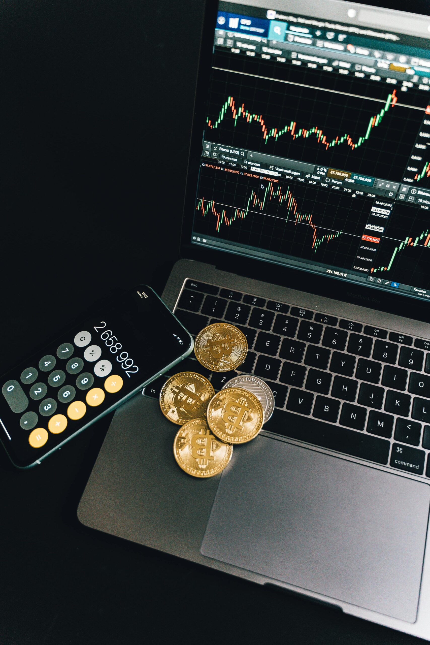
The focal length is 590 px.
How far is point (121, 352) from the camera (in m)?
0.428
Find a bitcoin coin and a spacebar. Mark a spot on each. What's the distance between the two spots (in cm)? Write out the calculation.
Bitcoin coin: at (200, 449), depth ~ 40.0 cm
Spacebar: at (329, 436), depth ~ 41.1 cm
Offset in the image plane ~ 8.9 cm
Depth offset = 41.1 - 40.0 = 1.1 cm
Total distance = sqrt(offset in the image plane**2 + depth offset**2) = sqrt(8.9**2 + 1.1**2) = 9.0 cm
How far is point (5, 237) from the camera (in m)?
0.490
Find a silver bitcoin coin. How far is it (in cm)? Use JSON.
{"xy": [256, 391], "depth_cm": 42.1}
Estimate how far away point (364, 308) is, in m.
0.455
